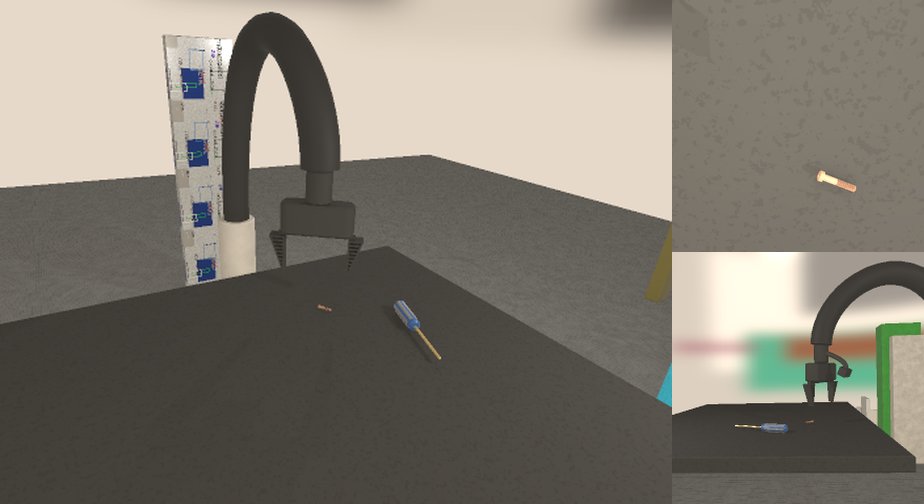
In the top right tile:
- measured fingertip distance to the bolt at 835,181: 0.064 metres
